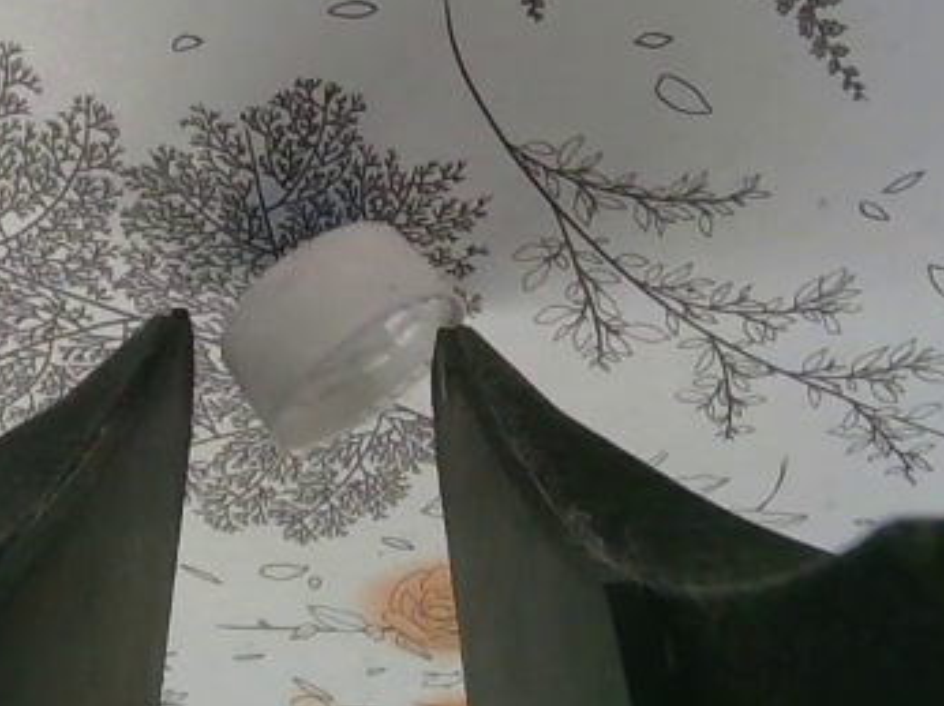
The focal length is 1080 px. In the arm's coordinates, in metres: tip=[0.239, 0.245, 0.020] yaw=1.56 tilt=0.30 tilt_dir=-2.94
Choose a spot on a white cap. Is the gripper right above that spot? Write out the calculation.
White cap: at (339, 339)
Going straight down, the gripper lands at: (312, 343)
Gap right in the picture ~ 0.004 m
Gap up in the picture ~ 0.012 m
Picture right, in the arm's axes = (cos(yaw), sin(yaw)) = (cos(1.56), sin(1.56)) = (0.011, 1.000)
Picture up, in the arm's axes = (-sin(yaw), cos(yaw)) = (-1.000, 0.011)
Move = gap right * picture right + gap up * picture up = 0.004 * (0.011, 1.000) + 0.012 * (-1.000, 0.011) = (-0.012, 0.004) m
New position = tip + move = (0.239, 0.245) + (-0.012, 0.004) = (0.227, 0.249) m
Length of the move = sqrt((-0.012)**2 + 0.004**2) = 0.013 m
Lined up (within 0.02 m)? 0.013 < 0.02, so yes
